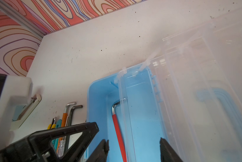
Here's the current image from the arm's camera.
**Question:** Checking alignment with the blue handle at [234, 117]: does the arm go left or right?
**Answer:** Right

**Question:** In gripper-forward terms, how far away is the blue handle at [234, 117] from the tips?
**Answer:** 79 millimeters

